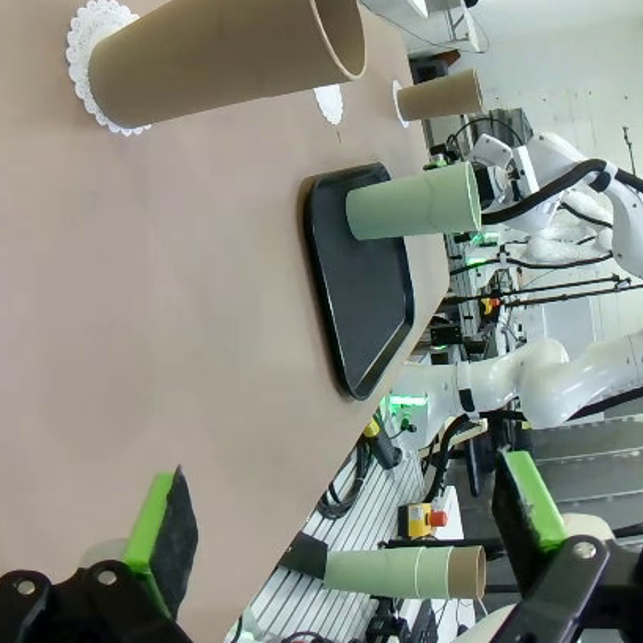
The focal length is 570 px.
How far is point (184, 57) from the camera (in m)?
0.287
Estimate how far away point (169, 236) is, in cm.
38.1
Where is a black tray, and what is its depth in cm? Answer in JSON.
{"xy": [362, 280], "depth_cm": 72.9}
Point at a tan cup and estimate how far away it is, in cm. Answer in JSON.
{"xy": [274, 29], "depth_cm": 26.4}
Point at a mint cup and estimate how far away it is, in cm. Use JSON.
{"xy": [434, 202], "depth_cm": 65.6}
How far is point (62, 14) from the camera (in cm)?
29.3
